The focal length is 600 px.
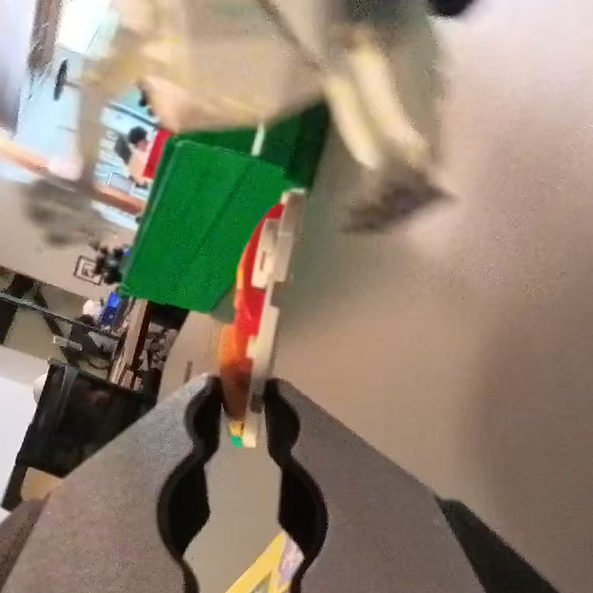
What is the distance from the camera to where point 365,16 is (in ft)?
0.54

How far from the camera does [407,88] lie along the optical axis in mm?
170

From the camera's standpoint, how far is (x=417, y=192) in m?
0.18

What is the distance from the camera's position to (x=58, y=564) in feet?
0.24

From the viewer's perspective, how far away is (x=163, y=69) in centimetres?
14.7

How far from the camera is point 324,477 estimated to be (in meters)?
0.10

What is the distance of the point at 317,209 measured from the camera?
463 millimetres

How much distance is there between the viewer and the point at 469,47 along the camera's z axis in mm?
328

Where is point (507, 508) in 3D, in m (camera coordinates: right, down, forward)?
(0.059, 0.061, 0.166)

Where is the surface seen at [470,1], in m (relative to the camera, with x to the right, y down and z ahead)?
(0.043, -0.071, 0.185)

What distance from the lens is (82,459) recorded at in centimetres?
207.4
